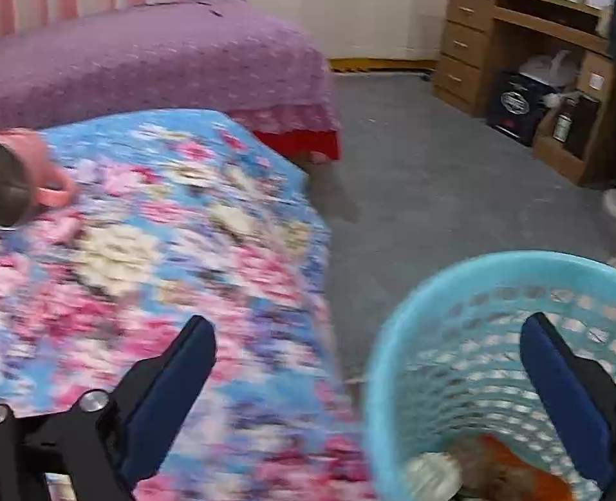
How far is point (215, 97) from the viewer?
92.4 cm

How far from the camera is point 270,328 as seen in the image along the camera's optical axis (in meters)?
0.211

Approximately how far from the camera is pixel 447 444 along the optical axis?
35.5 cm

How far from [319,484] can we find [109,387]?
4.34 inches

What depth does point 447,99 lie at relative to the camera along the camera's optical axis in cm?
203.1

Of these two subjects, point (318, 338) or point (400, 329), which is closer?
point (400, 329)

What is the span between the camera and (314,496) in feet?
0.462

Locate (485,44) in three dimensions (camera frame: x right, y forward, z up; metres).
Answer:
(0.852, 1.622, 1.009)

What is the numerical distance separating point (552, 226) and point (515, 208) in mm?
148

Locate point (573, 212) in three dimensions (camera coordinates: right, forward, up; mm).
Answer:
(946, 1198, 121)

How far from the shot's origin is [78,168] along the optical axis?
0.328m

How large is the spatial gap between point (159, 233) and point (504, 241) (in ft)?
3.482

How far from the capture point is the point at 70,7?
6.591ft

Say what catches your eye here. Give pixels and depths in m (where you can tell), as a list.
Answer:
- light blue basket (430,298): 0.220 m
- cream paper bowl (434,475)
- tipped pink mug (12,182)
- floral-covered table (109,285): 0.227 m

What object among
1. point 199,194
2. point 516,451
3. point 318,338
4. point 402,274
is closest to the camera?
point 318,338

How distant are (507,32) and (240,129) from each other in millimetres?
1801

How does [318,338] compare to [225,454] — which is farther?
[318,338]

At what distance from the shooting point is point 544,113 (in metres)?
1.495
